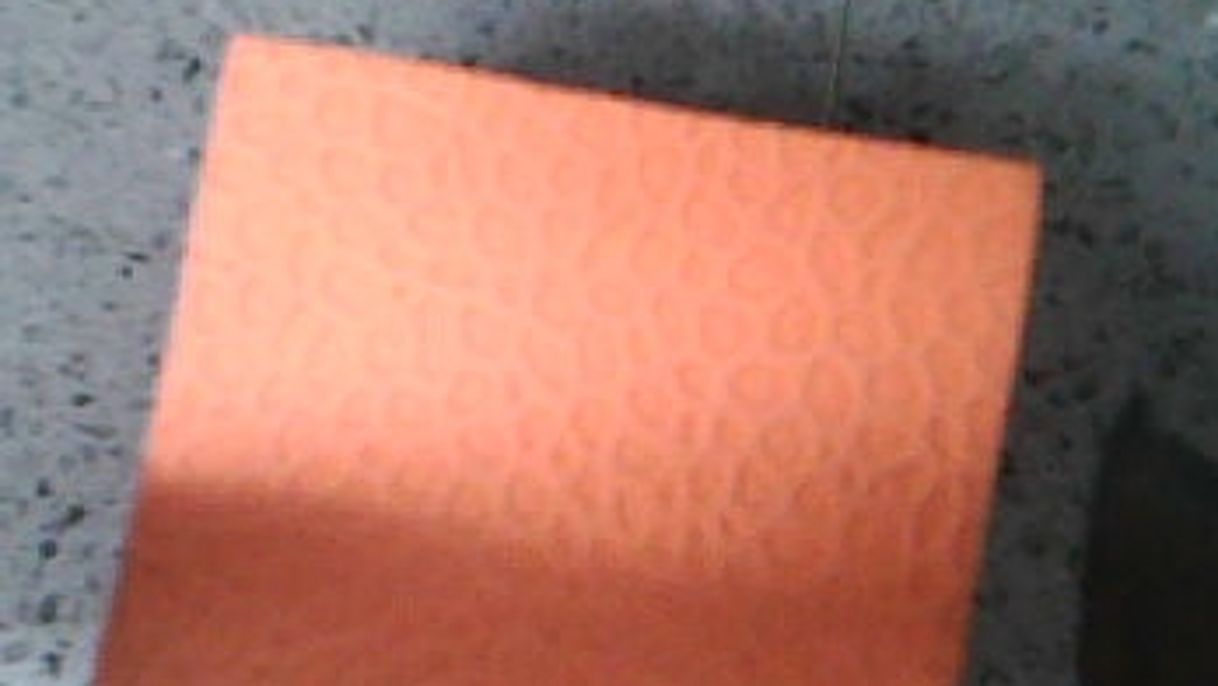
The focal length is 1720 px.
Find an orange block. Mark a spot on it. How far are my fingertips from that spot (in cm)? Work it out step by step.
Where the fingertips would meet: at (537, 579), depth: about 11.7 cm
Orange block: at (540, 628), depth: about 11.9 cm
Ahead = object depth - fingertip depth = 11.9 - 11.7 = 0.2 cm
Right of the fingertips: about 0.0 cm
Down from the fingertips: about 0.4 cm
Straight-line distance = sqrt(ahead^2 + right^2 + down^2) = sqrt(0.2^2 + 0.0^2 + 0.4^2) = 0.4 cm
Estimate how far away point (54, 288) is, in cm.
18.8
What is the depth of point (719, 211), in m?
0.124
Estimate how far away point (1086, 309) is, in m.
0.179
